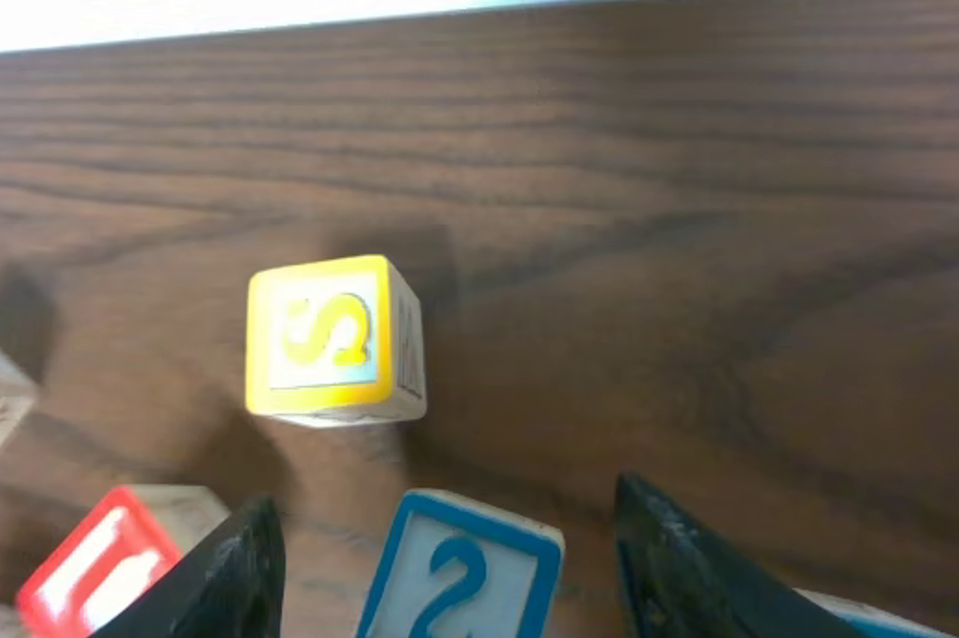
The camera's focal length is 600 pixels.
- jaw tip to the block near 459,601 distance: 1.4 cm.
